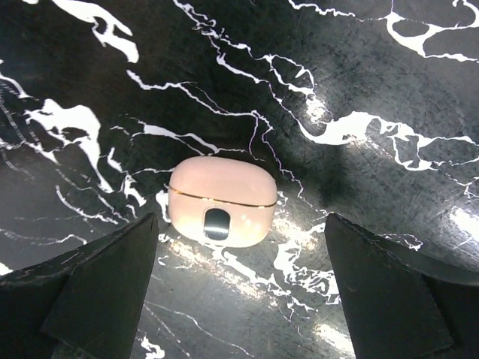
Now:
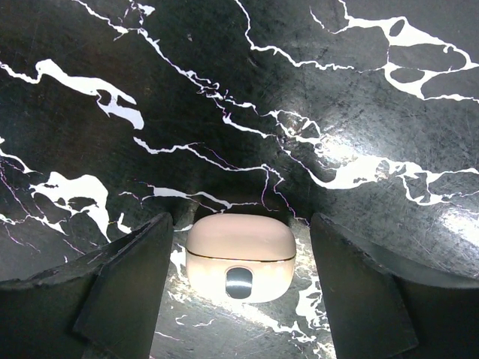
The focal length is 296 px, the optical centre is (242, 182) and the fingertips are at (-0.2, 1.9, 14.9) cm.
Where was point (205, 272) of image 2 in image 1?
[185, 209]
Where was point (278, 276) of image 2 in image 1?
[256, 222]
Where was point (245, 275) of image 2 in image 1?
[223, 216]
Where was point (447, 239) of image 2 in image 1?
[430, 208]
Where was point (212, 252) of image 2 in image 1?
[193, 191]
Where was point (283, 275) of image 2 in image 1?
[261, 221]
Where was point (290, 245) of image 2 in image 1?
[272, 193]
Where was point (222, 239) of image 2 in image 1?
[205, 179]
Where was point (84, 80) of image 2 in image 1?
[81, 5]
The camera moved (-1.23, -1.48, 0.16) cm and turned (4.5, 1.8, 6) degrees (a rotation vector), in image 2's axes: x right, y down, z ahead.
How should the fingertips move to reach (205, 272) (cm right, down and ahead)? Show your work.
In image 1: (185, 209)
Lens distortion: small
Corrected for the turn = (185, 209) rotated by (-4.5, -1.8, -6) degrees = (179, 239)
Disparity in y = 239 - 272 = -33 px
Pixels from centre = 239 - 182 = 57 px
Depth = (focal length * move down - pixels from centre * move ahead) / disparity = (296 * (-1.48) - 57 * 0.16) / (-33) = (-438.08 - 9.12) / (-33) = -447.2 / (-33) = 13.6 cm
Right of the camera = (x - centre x) * depth / focal length = (205 - 242) * 13.6 / 296 = -1.7 cm
Down from the camera = (y - centre y) * depth / focal length = (272 - 182) * 13.6 / 296 = 4.1 cm
From the fingertips = (right, down, depth) - fingertips = (-1.7, 4.1, 13.6) - (-0.2, 1.9, 14.9) = (-1.5, 2.2, -1.3) cm
Would the fingertips close on that exact spot? maybe
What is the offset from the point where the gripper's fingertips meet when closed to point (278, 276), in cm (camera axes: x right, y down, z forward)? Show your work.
In image 1: (256, 222)
Lens distortion: small
Corrected for the turn = (256, 222) rotated by (-4.5, -1.8, -6) degrees = (252, 245)
Disparity in y = 245 - 276 = -31 px
Pixels from centre = 245 - 182 = 63 px
Depth = (focal length * move down - pixels from centre * move ahead) / disparity = (296 * (-1.48) - 63 * 0.16) / (-31) = (-438.08 - 10.08) / (-31) = -448.16 / (-31) = 14.5 cm
Right of the camera = (x - centre x) * depth / focal length = (278 - 242) * 14.5 / 296 = 1.8 cm
Down from the camera = (y - centre y) * depth / focal length = (276 - 182) * 14.5 / 296 = 4.6 cm
From the fingertips = (right, down, depth) - fingertips = (1.8, 4.6, 14.5) - (-0.2, 1.9, 14.9) = (2.0, 2.7, -0.4) cm
Would the fingertips close on that exact spot? maybe
